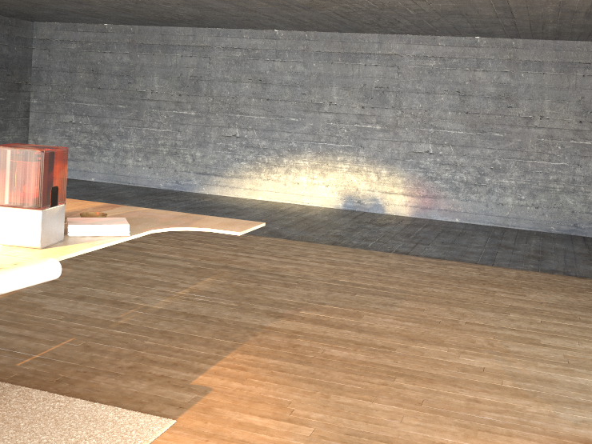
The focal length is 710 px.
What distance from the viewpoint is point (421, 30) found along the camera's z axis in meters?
9.10

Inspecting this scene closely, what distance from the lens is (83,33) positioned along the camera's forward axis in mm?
11562

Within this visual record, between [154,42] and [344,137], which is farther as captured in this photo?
[154,42]

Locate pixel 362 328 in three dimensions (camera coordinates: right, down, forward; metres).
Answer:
(0.45, 0.70, 4.84)

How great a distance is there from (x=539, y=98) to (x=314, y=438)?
730 centimetres

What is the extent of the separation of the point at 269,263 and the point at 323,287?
2.80 ft

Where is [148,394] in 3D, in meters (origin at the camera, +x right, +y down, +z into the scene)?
(-0.73, 0.84, 3.66)

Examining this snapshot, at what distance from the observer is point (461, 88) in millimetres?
9634

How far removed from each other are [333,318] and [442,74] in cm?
571

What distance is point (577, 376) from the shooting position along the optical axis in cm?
419

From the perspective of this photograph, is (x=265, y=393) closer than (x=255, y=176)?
Yes

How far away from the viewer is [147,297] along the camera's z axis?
208 inches

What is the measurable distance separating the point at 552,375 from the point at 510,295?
68.6 inches

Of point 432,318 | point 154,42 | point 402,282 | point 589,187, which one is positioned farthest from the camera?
point 154,42

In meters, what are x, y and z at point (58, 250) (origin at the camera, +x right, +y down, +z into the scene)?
(-1.09, 0.12, 3.34)

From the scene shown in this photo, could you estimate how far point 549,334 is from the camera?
493cm

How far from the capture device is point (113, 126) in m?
11.6

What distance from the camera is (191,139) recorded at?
1116 centimetres

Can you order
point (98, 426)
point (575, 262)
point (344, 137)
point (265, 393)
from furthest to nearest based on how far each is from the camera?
1. point (344, 137)
2. point (575, 262)
3. point (265, 393)
4. point (98, 426)

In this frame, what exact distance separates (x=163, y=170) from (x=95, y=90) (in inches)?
71.5

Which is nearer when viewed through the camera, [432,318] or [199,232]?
[432,318]

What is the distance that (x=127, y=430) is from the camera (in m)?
3.26

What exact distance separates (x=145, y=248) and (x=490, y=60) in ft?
17.9
